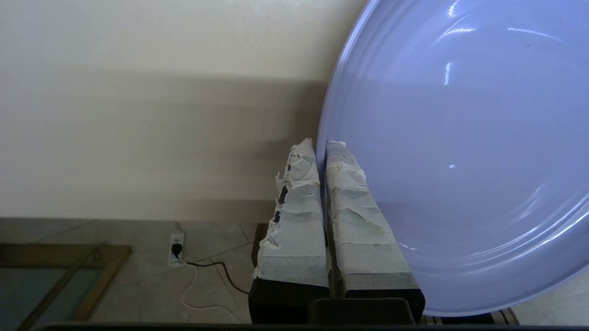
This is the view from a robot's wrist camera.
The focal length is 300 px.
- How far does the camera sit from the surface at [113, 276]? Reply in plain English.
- 1.12m or so.
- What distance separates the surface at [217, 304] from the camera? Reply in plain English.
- About 1.37m.
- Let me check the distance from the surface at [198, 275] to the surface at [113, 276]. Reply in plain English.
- It's about 0.32m.
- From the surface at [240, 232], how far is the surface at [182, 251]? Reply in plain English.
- Somewhere around 0.26m.
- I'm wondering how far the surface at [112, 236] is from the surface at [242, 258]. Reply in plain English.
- Around 0.53m, point to point.
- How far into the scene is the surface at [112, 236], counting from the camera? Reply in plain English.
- 1.19m.
